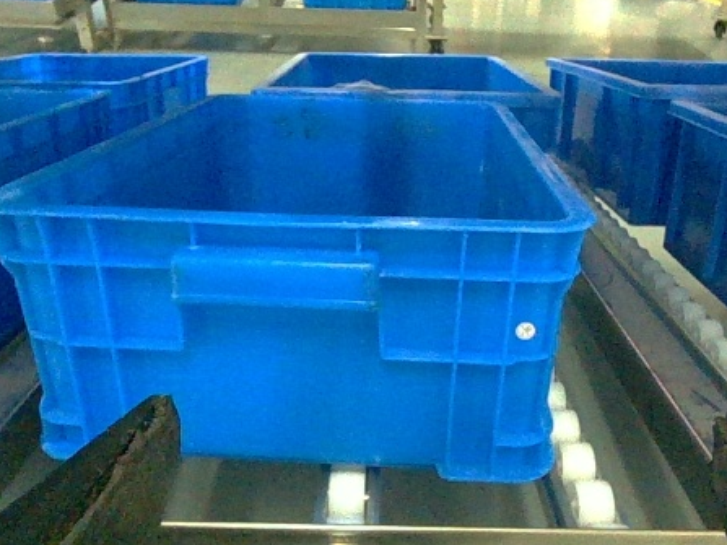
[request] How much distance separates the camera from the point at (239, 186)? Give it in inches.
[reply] It's roughly 29.0 inches from the lens.
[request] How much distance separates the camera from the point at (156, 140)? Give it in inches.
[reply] It's roughly 21.5 inches from the lens.
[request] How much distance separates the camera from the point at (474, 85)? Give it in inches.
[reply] It's roughly 43.6 inches from the lens.
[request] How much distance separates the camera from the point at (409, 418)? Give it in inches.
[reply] It's roughly 14.5 inches from the lens.
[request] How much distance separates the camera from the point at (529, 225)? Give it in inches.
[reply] It's roughly 12.3 inches from the lens.
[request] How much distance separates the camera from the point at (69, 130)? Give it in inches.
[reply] It's roughly 25.7 inches from the lens.
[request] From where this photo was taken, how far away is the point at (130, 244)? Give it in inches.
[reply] Roughly 13.1 inches from the viewpoint.
